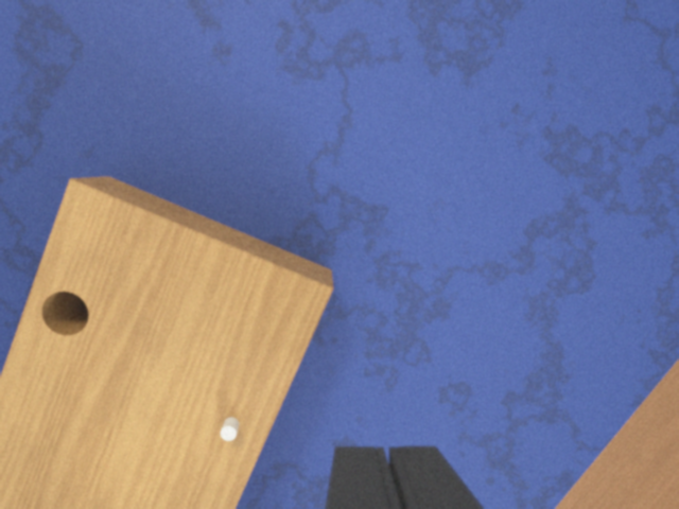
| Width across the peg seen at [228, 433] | 0.5 cm |
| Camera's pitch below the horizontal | 80 deg |
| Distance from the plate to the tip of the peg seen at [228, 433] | 0.6 cm |
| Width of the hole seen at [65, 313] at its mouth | 1.6 cm |
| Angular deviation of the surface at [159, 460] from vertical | 90 deg |
